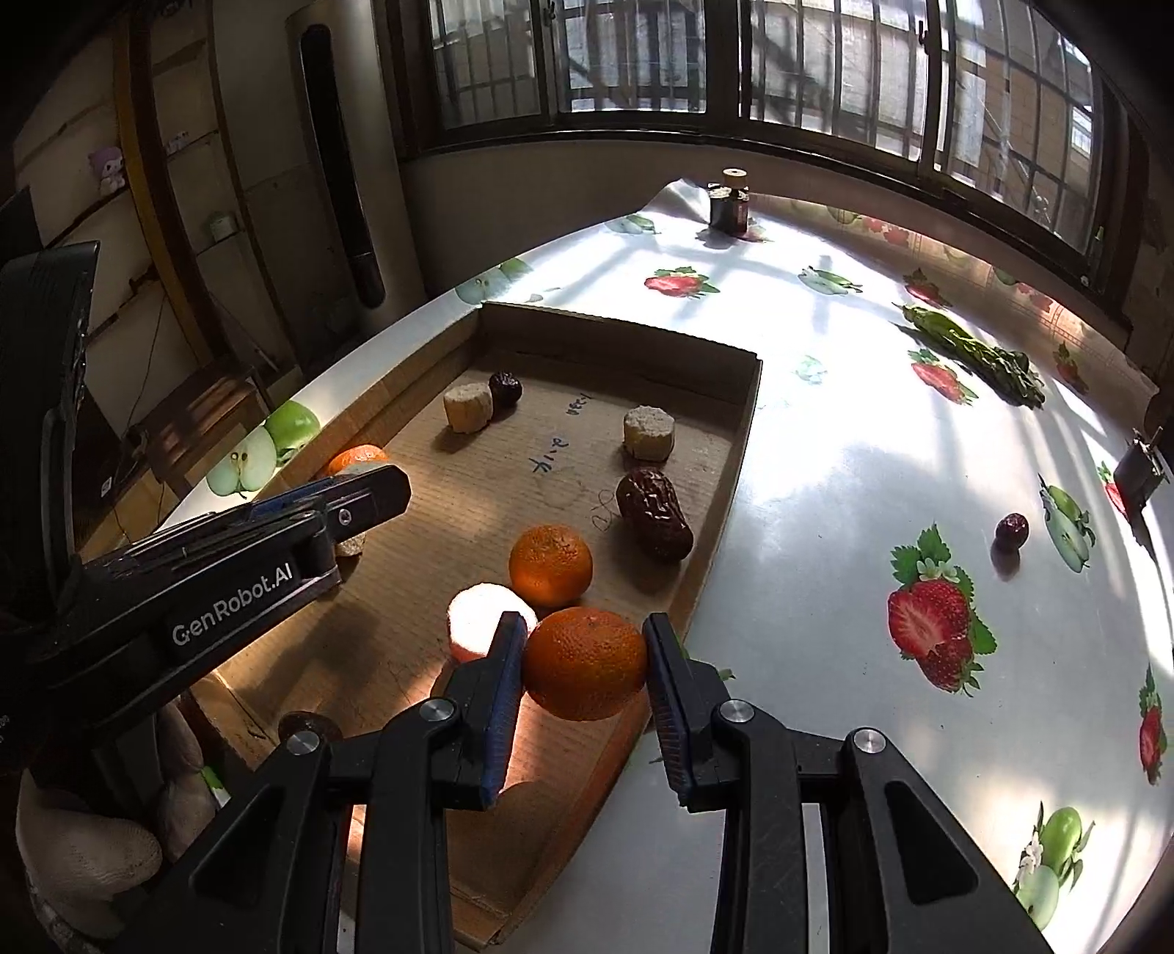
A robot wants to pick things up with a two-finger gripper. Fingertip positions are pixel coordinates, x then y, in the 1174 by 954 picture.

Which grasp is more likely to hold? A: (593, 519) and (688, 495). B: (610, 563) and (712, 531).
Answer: A

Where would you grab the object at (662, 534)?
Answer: [[606, 543], [693, 502]]

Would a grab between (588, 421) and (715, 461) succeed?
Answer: Yes

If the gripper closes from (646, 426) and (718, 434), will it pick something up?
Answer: No

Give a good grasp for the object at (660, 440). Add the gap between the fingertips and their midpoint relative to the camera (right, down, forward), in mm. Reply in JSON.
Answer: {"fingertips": [[604, 437], [692, 444]], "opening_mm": 48, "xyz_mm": [37, -35, 238]}

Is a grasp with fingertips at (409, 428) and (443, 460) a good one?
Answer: No

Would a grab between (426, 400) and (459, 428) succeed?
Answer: No

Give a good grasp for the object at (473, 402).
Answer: [[431, 401], [511, 438]]

